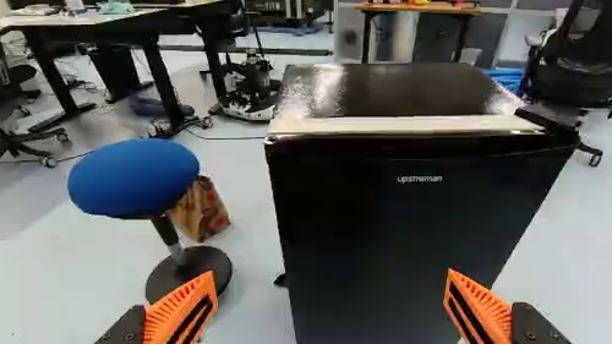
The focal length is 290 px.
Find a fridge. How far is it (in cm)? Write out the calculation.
Pixel: (395, 247)
Edge pixels: (277, 219), (537, 212)
Size in pixels = sqrt((537 - 277)^2 + (219 - 212)^2) = 260 px
Actual size: about 44.5 cm
Depth = focal length * actual size / size in pixels = 290 * 44.5 / 260 = 49.6 cm
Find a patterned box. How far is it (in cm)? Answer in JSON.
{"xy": [200, 213], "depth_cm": 124.1}
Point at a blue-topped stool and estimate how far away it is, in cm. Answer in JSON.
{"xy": [136, 178], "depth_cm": 69.7}
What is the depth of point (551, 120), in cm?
44.1
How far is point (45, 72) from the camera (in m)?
2.15
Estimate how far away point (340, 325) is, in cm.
72.6
